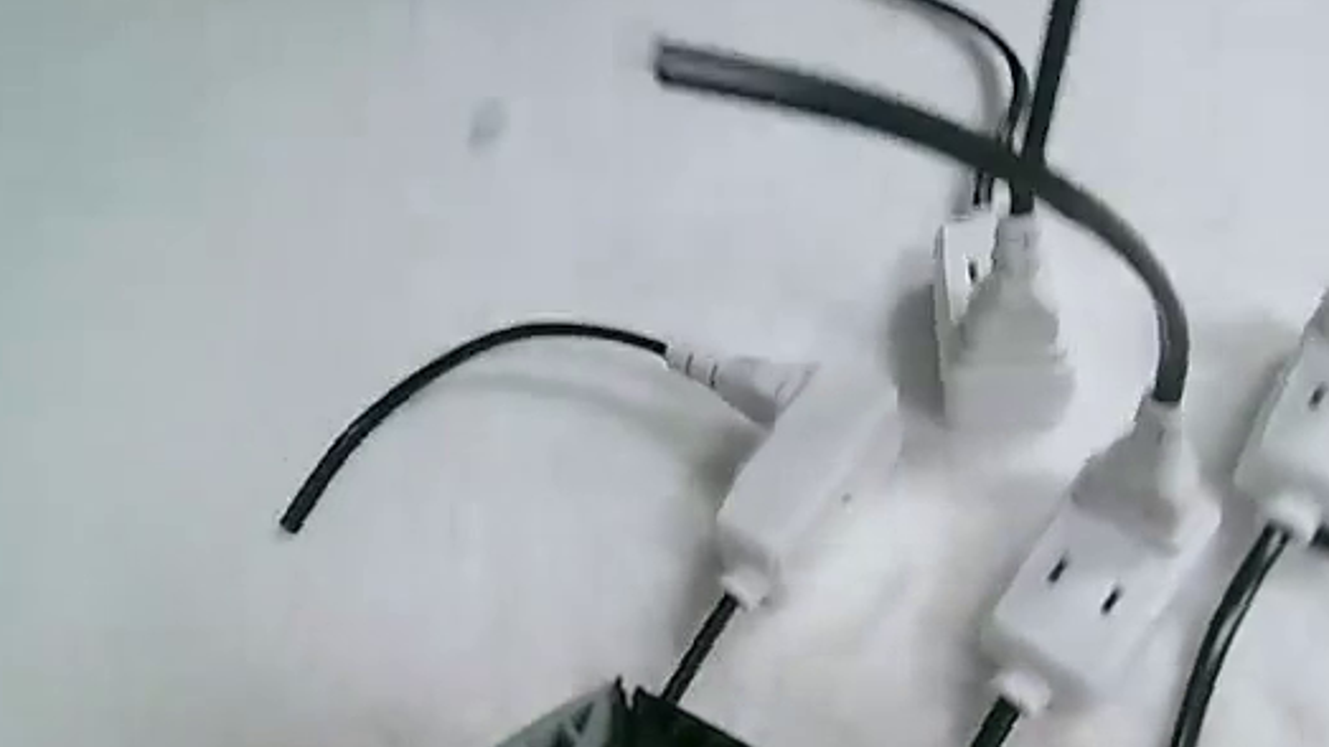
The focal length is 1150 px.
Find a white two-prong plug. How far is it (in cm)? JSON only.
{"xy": [1126, 539], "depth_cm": 21.7}
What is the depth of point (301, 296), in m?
0.297
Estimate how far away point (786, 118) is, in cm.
29.4
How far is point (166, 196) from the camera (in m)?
0.320
